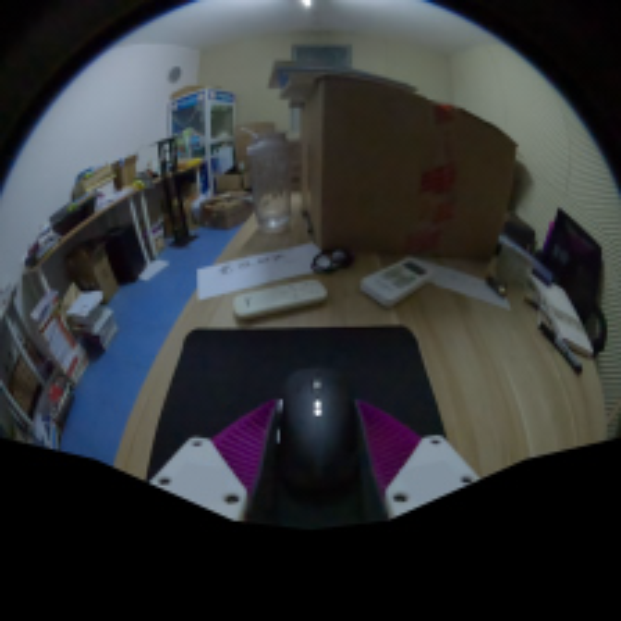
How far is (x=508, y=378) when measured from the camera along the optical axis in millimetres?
210

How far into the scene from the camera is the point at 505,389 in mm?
199

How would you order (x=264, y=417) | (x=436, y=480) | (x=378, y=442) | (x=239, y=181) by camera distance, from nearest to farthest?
(x=436, y=480), (x=378, y=442), (x=264, y=417), (x=239, y=181)

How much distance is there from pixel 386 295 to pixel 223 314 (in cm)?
21.0

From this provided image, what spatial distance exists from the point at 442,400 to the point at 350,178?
0.320 metres

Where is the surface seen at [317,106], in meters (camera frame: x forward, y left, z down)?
(0.276, -0.010, -0.316)

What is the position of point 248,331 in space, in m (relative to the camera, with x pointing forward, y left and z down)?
(0.263, 0.070, 0.024)

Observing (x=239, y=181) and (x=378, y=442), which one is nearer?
(x=378, y=442)

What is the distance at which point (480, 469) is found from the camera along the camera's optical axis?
136mm

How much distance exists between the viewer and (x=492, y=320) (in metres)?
0.290

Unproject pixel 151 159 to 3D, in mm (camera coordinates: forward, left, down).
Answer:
(1880, 1834, -1727)

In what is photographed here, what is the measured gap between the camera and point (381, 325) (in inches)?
11.14

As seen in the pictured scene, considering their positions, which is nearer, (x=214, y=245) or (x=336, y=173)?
(x=336, y=173)

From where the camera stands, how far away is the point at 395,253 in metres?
0.417

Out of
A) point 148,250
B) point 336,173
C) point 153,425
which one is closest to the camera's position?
point 153,425

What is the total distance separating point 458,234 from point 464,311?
182 mm

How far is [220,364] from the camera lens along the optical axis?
0.750ft

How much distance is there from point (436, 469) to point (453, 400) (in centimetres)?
16.3

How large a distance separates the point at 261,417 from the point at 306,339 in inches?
5.28

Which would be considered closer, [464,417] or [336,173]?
[464,417]

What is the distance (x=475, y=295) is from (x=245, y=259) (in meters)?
0.399

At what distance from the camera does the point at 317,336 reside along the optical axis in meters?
0.258

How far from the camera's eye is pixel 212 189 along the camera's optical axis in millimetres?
2626
